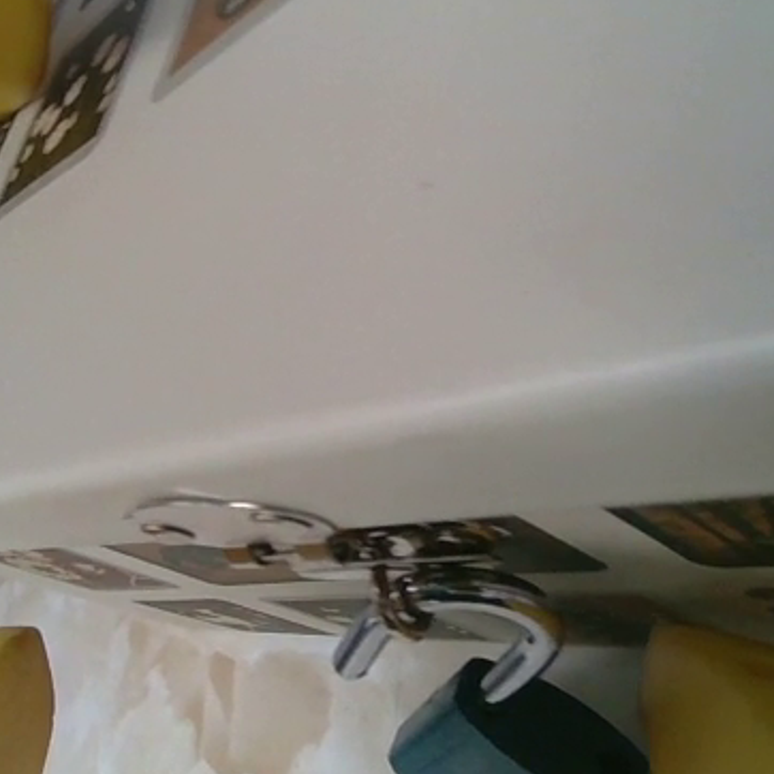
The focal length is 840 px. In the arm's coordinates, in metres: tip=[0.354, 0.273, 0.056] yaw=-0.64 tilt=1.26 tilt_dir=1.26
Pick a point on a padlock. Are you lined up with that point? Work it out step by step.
Padlock: pixel (518, 762)
Where the gripper would land if lowered straight down: (437, 697)
Gap right in the image ≈ 0.007 m
Gap up in the image ≈ -0.008 m
Image right, in the arm's axes = (cos(yaw), sin(yaw)) = (cos(-0.64), sin(-0.64)) = (0.802, -0.597)
Image up, in the arm's axes = (-sin(yaw), cos(yaw)) = (0.597, 0.802)
Move = gap right × image right + gap up × image up = 0.007 × (0.802, -0.597) + (-0.008) × (0.597, 0.802) = (0.001, -0.011) m
New position = tip + move = (0.354, 0.273) + (0.001, -0.011) = (0.355, 0.262) m
Length of the move = √(0.001² + (-0.011)²) = 0.011 m
Lined up (within 0.02 m)? 0.011 < 0.02, so yes
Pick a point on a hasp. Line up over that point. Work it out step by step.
Hasp: pixel (398, 546)
Where the gripper would land if lowered straight down: (437, 697)
Gap right in the image ≈ 0.022 m (as if seen from straight overhead; perspective puts the point's pixel left of the landing spot)
Gap up in the image ≈ 0.003 m
Image right, in the arm's axes = (cos(yaw), sin(yaw)) = (cos(-0.64), sin(-0.64)) = (0.802, -0.597)
Image up, in the arm's axes = (-sin(yaw), cos(yaw)) = (0.597, 0.802)
Move = gap right × image right + gap up × image up = 0.022 × (0.802, -0.597) + 0.003 × (0.597, 0.802) = (0.019, -0.011) m
New position = tip + move = (0.354, 0.273) + (0.019, -0.011) = (0.373, 0.262) m
Length of the move = √(0.019² + (-0.011)²) = 0.022 m
Lined up already (within 0.02 m)? 0.022 ≥ 0.02, so no
